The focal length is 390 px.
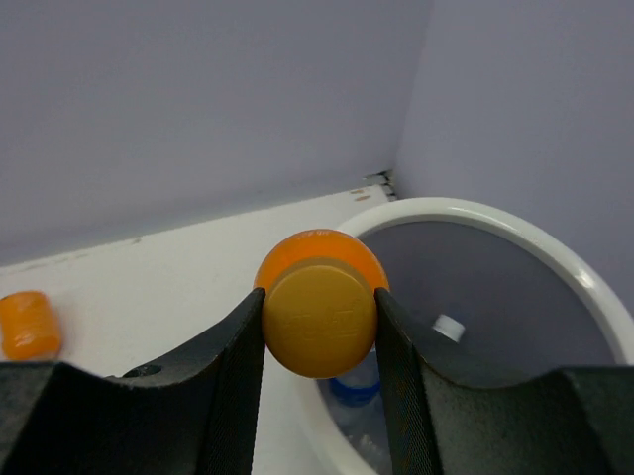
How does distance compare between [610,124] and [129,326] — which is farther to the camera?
[129,326]

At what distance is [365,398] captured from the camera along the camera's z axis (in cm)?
47.0

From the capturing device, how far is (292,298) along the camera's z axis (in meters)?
0.13

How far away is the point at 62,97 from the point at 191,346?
0.53 m

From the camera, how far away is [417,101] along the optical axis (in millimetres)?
650

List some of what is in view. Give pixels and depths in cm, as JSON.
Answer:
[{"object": "large round white bin", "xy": [494, 216], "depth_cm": 33.3}]

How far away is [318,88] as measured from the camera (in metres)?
0.59

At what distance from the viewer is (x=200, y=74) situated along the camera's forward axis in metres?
0.52

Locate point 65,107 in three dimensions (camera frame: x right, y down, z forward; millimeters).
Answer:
(-331, -174, 491)

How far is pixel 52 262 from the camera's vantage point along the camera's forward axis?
2.025ft

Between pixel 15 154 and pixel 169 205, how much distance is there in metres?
0.22

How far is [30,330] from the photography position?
0.49 metres

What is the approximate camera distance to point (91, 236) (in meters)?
0.65

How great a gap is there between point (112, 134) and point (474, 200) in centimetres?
52.3

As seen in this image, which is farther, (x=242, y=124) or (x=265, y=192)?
(x=265, y=192)

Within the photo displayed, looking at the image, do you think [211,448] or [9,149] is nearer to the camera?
[211,448]

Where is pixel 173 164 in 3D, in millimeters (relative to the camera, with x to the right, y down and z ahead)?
(-237, -124, 609)
